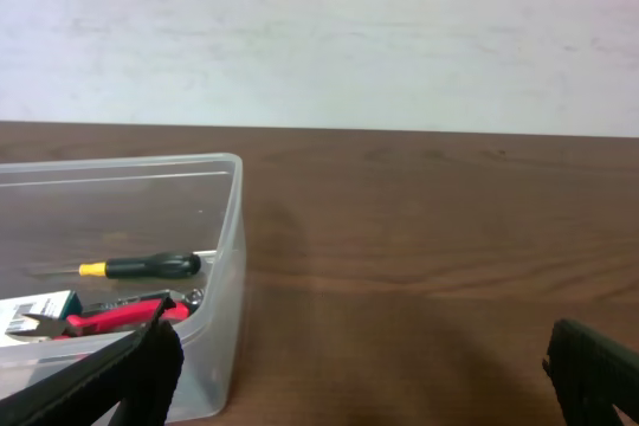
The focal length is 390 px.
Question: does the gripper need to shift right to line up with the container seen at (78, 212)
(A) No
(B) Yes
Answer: A

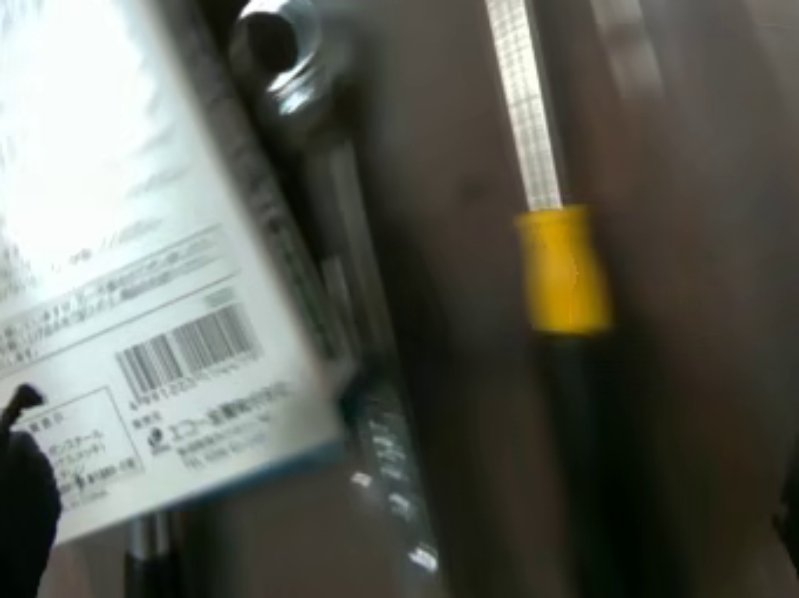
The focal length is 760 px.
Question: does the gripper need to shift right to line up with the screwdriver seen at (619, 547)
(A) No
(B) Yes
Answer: B

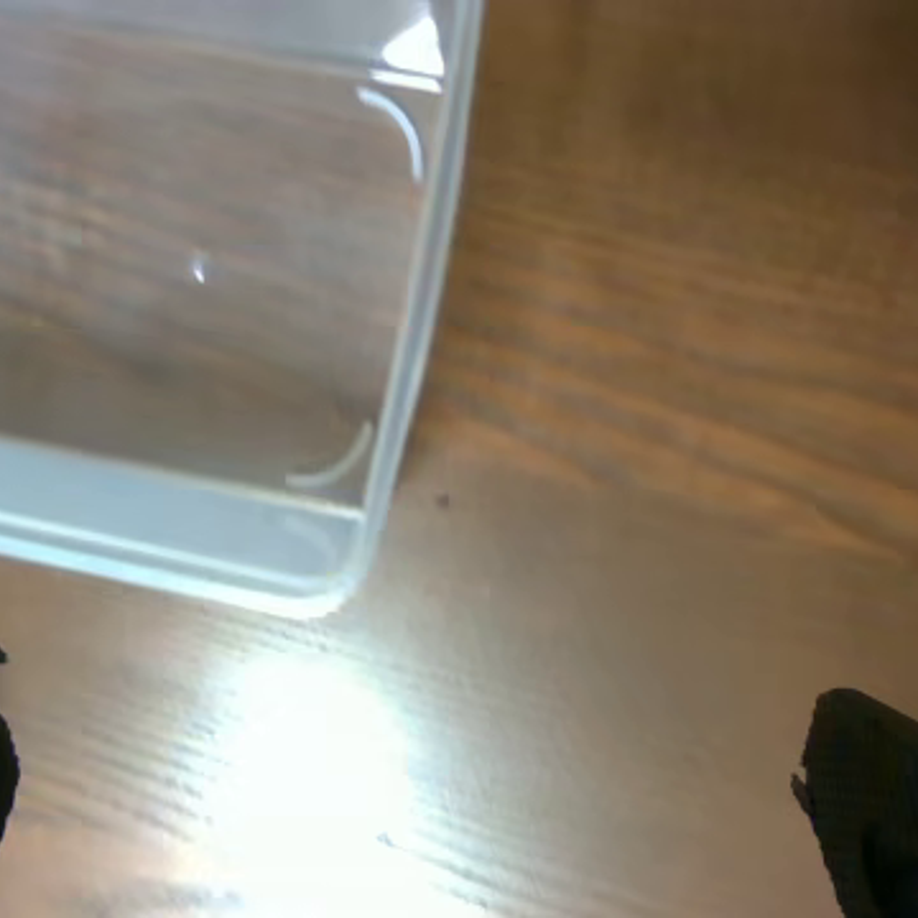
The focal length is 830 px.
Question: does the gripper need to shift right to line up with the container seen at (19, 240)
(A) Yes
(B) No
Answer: B

